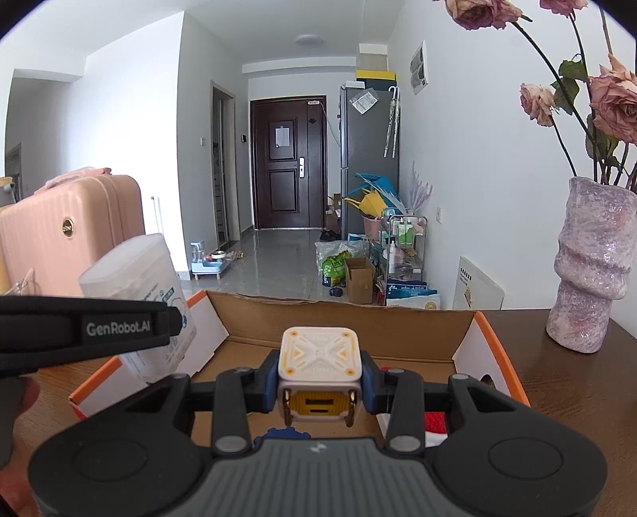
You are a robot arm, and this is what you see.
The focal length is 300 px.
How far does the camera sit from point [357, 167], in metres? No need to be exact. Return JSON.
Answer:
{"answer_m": 2.6}
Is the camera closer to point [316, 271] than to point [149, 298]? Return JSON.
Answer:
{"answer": false}
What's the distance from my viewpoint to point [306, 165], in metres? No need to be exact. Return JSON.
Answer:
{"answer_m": 4.2}
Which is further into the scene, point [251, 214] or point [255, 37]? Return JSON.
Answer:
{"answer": "point [251, 214]"}
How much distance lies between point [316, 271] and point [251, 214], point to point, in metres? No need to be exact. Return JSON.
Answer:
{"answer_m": 2.2}
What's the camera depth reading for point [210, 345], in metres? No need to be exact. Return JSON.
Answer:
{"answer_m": 0.3}
